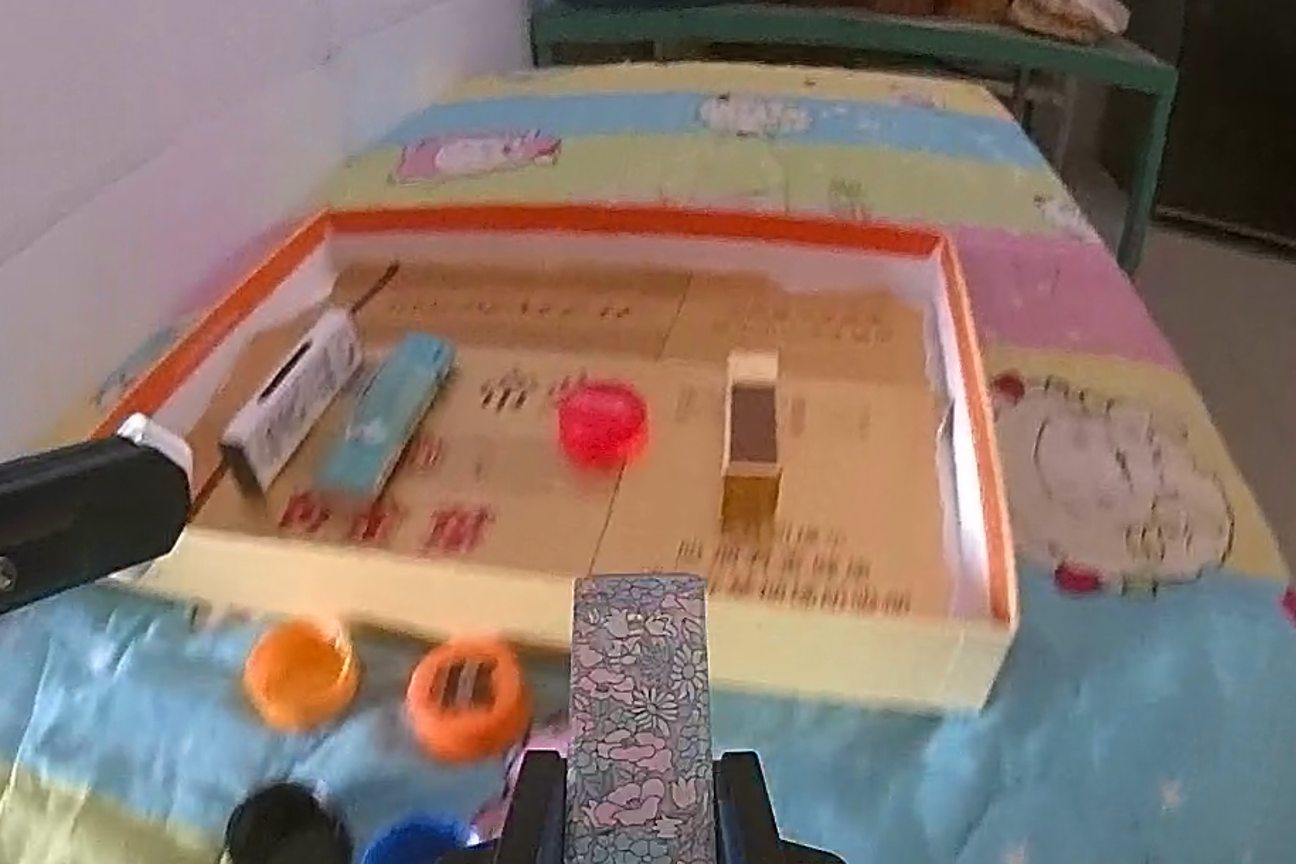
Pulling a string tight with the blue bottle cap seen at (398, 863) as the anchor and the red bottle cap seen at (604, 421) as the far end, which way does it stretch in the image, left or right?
right

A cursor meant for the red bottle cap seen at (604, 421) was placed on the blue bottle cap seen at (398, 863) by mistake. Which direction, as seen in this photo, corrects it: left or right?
right

